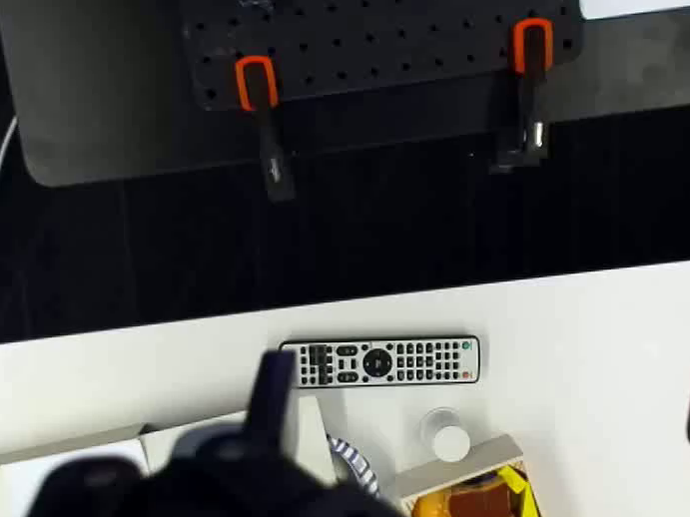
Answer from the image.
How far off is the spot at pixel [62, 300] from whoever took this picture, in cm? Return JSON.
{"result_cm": 144.0}

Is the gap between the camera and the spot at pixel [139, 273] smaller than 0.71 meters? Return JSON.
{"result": false}

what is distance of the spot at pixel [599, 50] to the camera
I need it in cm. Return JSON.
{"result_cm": 70.9}

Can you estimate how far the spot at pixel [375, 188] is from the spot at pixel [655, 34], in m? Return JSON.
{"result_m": 0.778}

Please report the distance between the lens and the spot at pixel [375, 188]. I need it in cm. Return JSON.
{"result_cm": 144.8}

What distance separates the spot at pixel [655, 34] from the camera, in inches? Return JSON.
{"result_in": 28.0}

